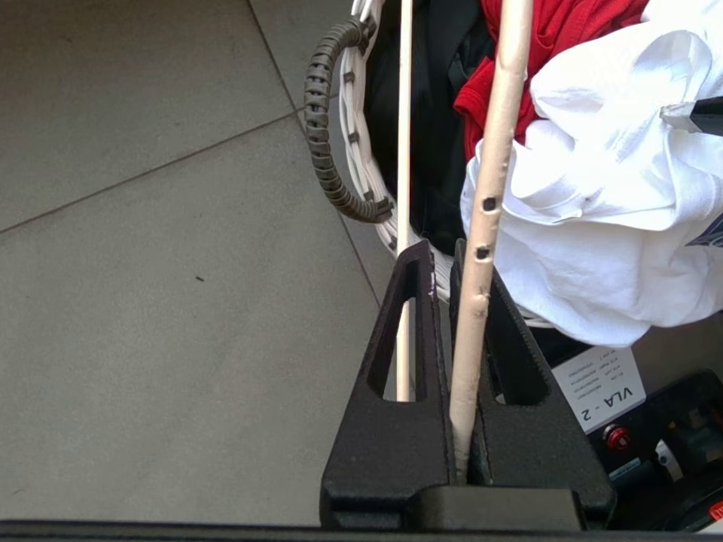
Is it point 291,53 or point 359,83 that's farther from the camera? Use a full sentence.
Between point 291,53 and point 359,83, the more distant from the lens is point 291,53.

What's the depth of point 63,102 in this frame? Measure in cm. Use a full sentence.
The estimated depth of point 63,102 from the camera is 60.5 cm.

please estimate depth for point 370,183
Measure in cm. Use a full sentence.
Point 370,183 has a depth from the camera of 33.6 cm.

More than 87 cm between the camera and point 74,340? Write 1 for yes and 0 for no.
0

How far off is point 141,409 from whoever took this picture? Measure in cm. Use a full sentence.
From the look of it, point 141,409 is 68.9 cm from the camera.

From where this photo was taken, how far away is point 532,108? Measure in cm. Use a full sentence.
The camera sees point 532,108 at a depth of 30.6 cm.

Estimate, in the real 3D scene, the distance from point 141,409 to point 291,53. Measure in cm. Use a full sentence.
From point 141,409 to point 291,53 it is 51.0 cm.

